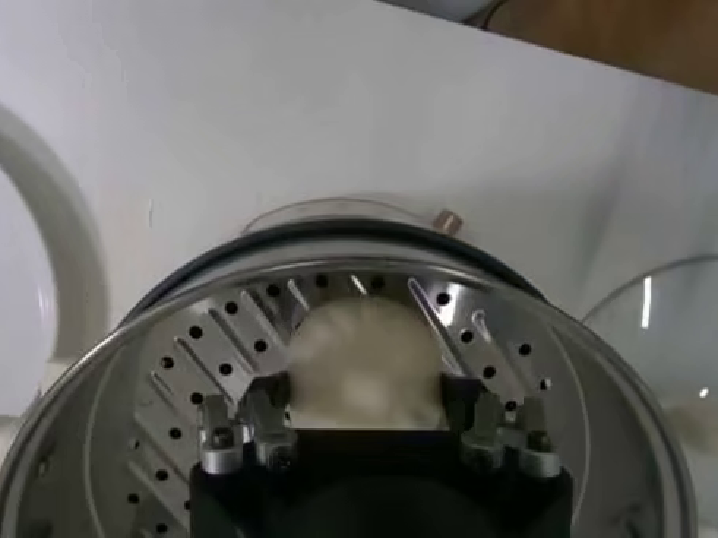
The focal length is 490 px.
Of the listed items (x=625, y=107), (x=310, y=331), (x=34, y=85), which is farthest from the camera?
(x=625, y=107)

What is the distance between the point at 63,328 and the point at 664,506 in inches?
16.09

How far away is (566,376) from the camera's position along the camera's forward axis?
262mm

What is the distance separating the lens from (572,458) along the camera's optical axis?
0.915ft

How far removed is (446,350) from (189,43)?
275 millimetres

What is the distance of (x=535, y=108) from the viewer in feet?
1.245

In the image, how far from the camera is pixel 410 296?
246mm

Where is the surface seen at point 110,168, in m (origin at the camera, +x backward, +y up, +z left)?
(-0.355, 0.075, 0.186)

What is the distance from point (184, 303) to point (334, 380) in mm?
80

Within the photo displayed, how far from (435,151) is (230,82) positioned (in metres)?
0.161

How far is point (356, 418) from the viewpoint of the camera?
22.5 cm

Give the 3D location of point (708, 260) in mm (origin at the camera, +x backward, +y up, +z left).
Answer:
(-421, 7, -297)

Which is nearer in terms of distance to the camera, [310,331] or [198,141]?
[310,331]

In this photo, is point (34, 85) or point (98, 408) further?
point (34, 85)

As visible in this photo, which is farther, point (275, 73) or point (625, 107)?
point (625, 107)

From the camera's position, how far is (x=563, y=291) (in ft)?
1.361

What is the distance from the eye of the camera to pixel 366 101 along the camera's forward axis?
14.30 inches

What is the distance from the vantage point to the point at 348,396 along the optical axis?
8.95 inches

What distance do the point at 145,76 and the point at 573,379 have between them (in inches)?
13.47

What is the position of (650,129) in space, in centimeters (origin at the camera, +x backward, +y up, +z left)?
(-39.2, 11.1, -23.1)

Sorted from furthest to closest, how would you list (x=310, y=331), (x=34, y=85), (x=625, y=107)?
(x=625, y=107)
(x=34, y=85)
(x=310, y=331)

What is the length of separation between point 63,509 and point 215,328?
0.387 feet

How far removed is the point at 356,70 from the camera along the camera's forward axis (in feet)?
1.172
